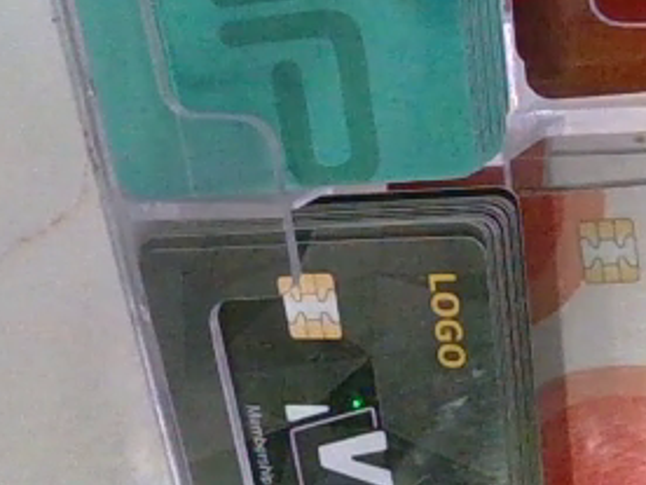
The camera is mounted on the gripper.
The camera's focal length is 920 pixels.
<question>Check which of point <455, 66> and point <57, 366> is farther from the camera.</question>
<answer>point <57, 366></answer>
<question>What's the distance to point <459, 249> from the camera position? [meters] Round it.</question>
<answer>0.12 m</answer>
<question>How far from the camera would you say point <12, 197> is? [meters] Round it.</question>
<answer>0.12 m</answer>
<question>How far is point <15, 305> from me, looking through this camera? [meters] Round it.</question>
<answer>0.13 m</answer>
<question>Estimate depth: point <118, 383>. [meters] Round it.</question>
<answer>0.14 m</answer>
